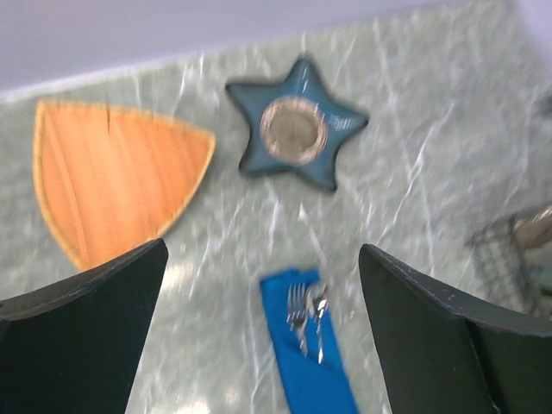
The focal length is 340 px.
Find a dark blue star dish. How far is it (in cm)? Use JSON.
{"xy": [299, 127], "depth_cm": 52.4}
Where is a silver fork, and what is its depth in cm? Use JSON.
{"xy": [297, 316], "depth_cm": 45.8}
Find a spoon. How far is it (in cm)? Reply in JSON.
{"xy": [316, 304], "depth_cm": 46.8}
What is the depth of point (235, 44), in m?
0.540
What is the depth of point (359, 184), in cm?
53.5
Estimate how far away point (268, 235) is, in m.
0.486
